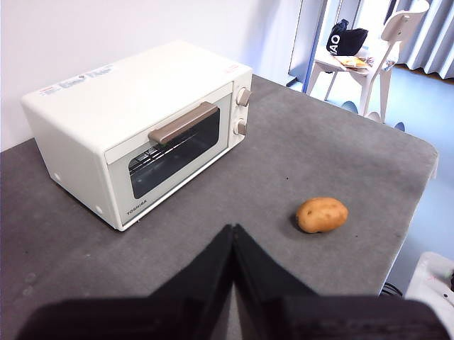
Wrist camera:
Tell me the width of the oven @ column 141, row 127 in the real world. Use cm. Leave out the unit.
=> 26.8
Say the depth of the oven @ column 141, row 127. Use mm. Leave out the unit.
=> 471
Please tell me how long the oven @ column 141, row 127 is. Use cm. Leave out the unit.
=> 40.8
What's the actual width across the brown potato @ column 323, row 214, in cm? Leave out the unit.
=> 6.2
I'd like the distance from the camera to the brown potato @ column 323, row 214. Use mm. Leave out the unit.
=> 568
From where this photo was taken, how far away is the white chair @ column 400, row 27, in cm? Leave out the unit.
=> 162.8
